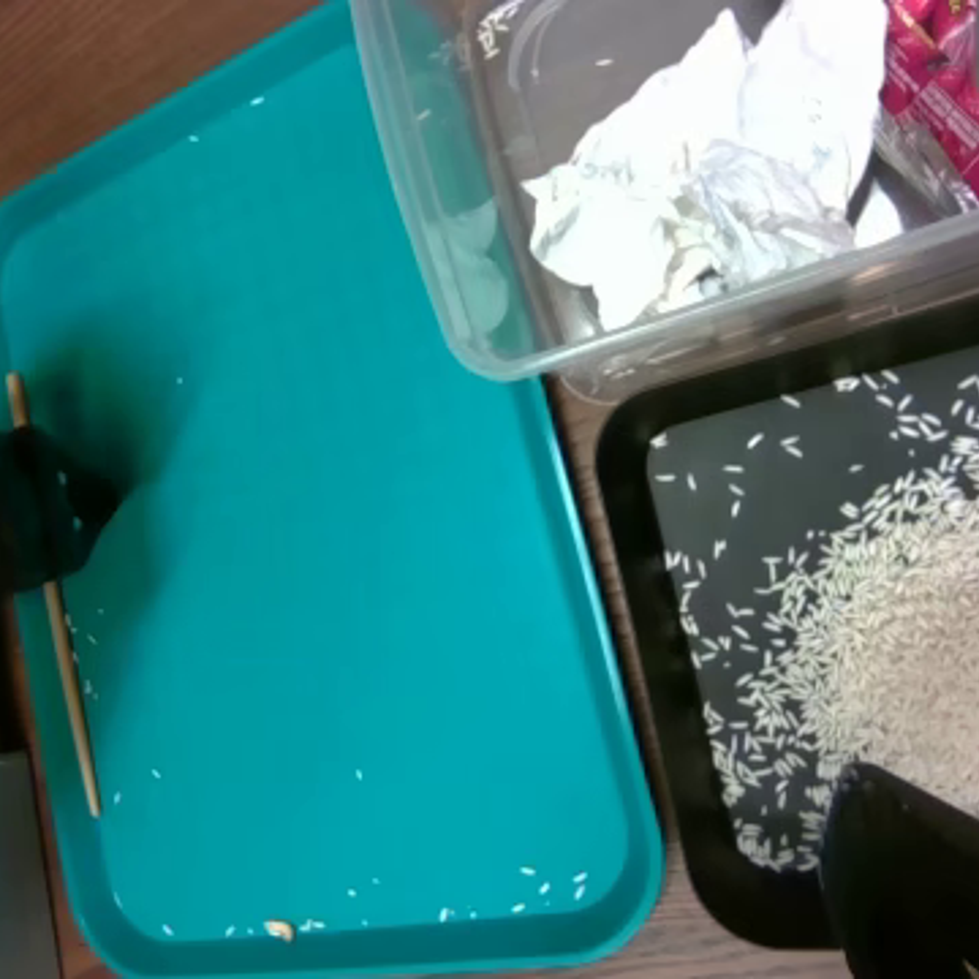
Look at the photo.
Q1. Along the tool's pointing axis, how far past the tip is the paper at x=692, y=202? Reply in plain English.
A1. Depth-wise, along the approach, the paper at x=692, y=202 lies in front of the fingers by 236 mm.

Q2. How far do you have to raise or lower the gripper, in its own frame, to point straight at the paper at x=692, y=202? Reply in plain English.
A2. The up/down move of the end effector in its own frame that lines it up with the paper at x=692, y=202 is 35 mm up.

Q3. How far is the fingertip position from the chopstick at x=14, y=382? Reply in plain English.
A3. The straight-line distance between the gripper tips and the chopstick at x=14, y=382 is 448 mm.

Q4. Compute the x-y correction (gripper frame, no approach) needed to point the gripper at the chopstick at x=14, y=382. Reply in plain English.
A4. The sideways and vertical offset from the gripper's axis to the chopstick at x=14, y=382 is 212 mm to the left and 77 mm down.

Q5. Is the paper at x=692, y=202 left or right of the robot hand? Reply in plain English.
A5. From the hand's current position, the paper at x=692, y=202 is to the right.

